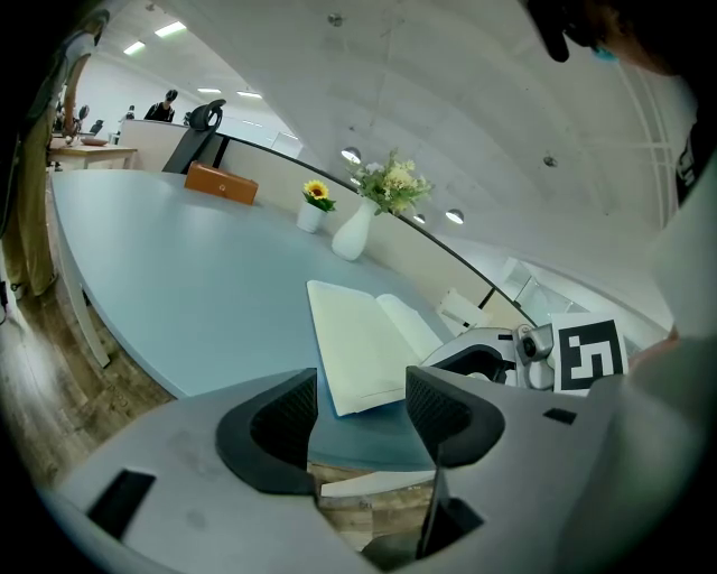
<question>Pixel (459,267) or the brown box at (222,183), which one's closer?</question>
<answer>The brown box at (222,183).</answer>
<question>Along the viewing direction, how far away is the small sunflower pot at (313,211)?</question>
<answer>556 mm.</answer>
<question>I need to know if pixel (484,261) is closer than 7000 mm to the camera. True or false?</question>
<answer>True.</answer>
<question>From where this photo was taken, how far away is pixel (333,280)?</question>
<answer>337 mm.</answer>
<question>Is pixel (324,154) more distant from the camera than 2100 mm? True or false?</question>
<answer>True.</answer>
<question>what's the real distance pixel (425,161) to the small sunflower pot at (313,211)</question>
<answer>4696 mm.</answer>
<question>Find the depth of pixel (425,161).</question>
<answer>3697 mm.</answer>
